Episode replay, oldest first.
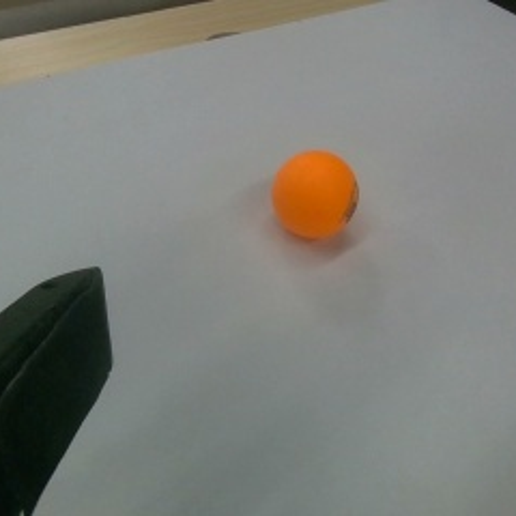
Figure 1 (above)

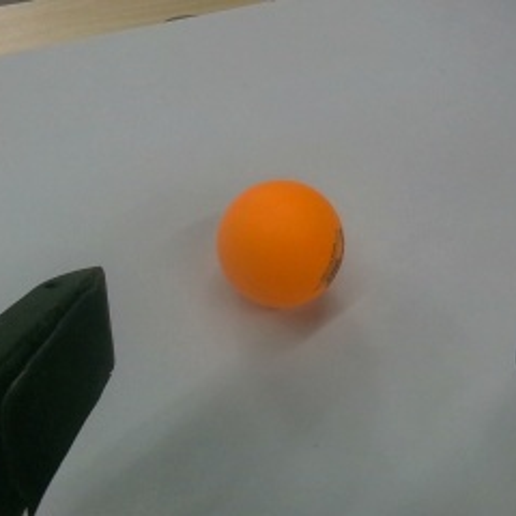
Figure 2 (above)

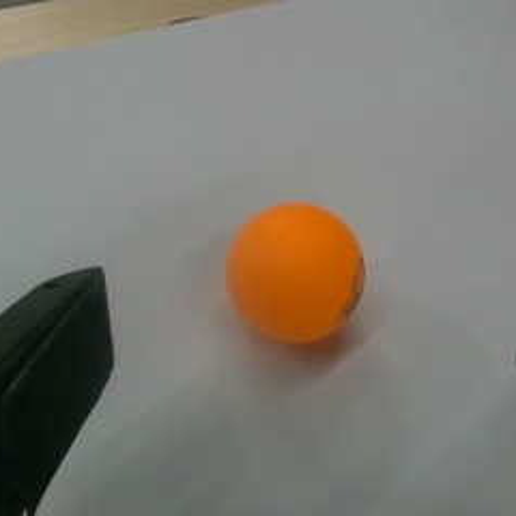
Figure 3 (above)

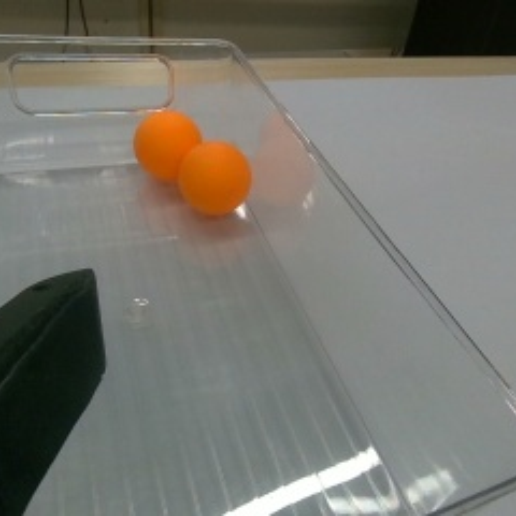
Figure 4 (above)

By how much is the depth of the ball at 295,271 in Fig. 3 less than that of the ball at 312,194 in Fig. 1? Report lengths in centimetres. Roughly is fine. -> 8 cm
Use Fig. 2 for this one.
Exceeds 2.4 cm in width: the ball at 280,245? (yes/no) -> yes
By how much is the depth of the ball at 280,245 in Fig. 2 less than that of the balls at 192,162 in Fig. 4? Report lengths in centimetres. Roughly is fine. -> 11 cm
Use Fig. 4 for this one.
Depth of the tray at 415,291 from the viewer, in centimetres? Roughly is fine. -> approximately 14 cm
